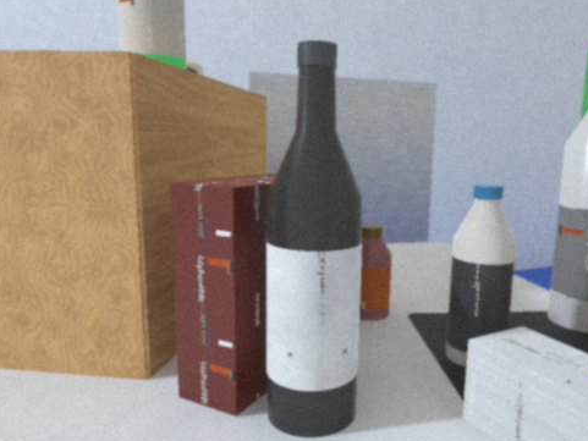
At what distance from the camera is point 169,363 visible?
510mm

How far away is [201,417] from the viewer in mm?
411

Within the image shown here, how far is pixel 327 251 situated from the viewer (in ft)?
1.15

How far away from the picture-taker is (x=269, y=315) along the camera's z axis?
0.38 meters

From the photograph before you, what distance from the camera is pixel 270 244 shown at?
1.222 ft

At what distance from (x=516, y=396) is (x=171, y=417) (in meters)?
0.28

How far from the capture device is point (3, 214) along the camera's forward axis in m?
0.48

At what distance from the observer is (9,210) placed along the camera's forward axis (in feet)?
1.56

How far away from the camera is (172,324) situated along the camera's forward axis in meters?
0.52

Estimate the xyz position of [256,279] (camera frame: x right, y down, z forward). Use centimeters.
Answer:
(-3.1, 5.0, 41.3)

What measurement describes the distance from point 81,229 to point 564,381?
41.9 centimetres

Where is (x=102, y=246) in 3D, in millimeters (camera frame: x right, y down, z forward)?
(-173, 24, 462)

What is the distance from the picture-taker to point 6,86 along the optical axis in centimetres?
45.6

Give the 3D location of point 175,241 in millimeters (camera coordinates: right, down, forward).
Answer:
(-98, 18, 417)
